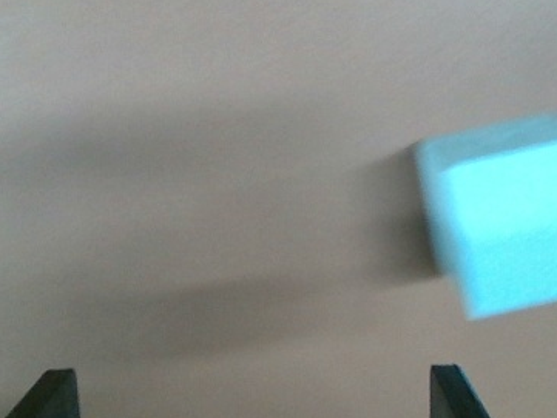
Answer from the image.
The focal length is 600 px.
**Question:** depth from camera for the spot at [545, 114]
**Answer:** roughly 26.2 cm

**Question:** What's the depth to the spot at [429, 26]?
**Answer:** roughly 25.4 cm

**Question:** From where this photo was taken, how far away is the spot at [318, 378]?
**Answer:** roughly 30.2 cm

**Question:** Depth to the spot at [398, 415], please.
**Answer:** roughly 30.5 cm

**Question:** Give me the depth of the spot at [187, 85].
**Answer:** roughly 26.6 cm

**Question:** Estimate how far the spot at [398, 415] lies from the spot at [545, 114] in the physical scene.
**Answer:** roughly 16.3 cm

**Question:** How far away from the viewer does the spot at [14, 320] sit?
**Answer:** roughly 30.1 cm

